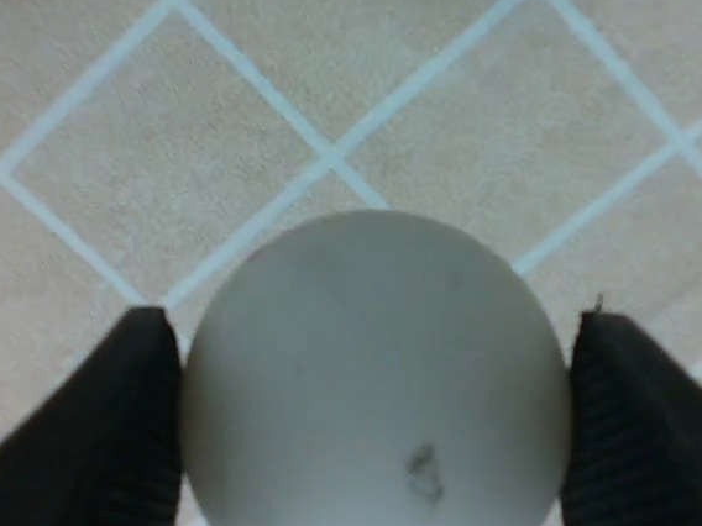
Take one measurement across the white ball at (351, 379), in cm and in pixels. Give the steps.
Physical size ≈ 3.6 cm
Edges: (184, 379), (566, 379)
Apparent size = 566 - 184 = 382 px
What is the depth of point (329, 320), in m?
0.096
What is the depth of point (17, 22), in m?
0.187
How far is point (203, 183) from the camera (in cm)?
19.6
